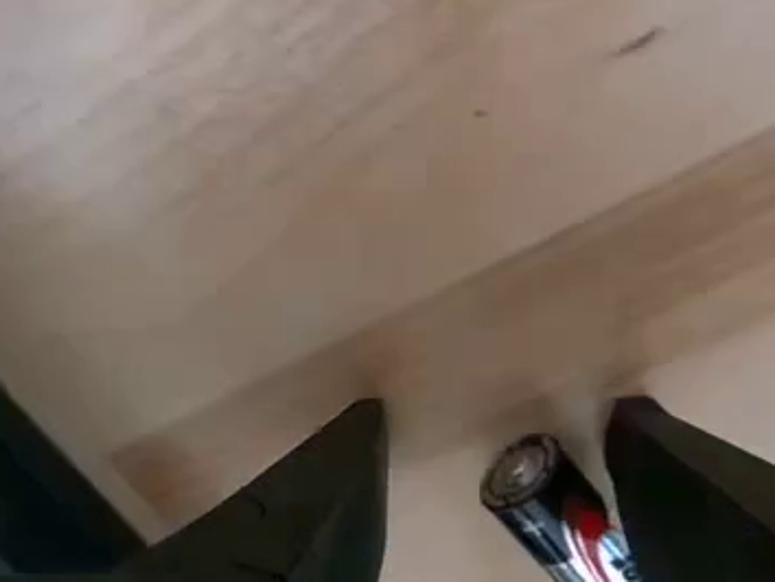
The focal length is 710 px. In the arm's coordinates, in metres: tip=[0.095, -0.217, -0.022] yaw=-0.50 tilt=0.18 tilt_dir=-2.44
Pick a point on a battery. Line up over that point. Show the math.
Battery: at (541, 497)
Where the gripper would land: (498, 432)
Gap right in the image ≈ 0.005 m
Gap up in the image ≈ 0.004 m
Image right, in the arm's axes = (cos(yaw), sin(yaw)) = (cos(-0.50), sin(-0.50)) = (0.878, -0.479)
Image up, in the arm's axes = (-sin(yaw), cos(yaw)) = (0.479, 0.878)
Move = gap right · image right + gap up · image up = 0.005 · (0.878, -0.479) + 0.004 · (0.479, 0.878) = (0.006, 0.001) m
New position = tip + move = (0.095, -0.217) + (0.006, 0.001) = (0.101, -0.216) m
Distance to move = √(0.006² + 0.001²) = 0.006 m
Already lined up (within 0.02 m)? 0.006 < 0.02, so yes
